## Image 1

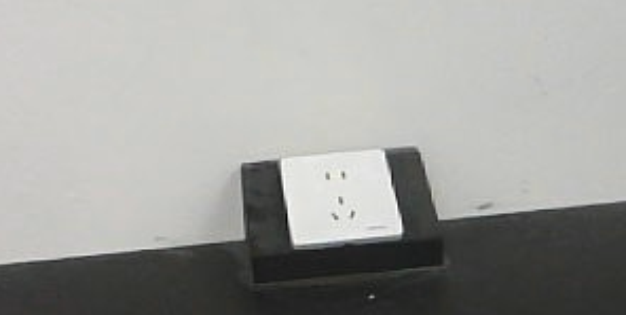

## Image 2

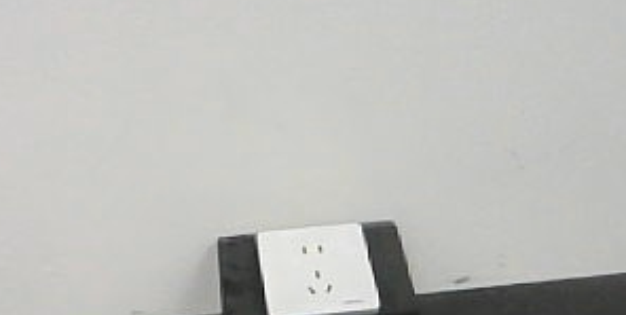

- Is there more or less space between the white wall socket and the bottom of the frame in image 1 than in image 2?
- more
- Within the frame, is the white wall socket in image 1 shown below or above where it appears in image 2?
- above
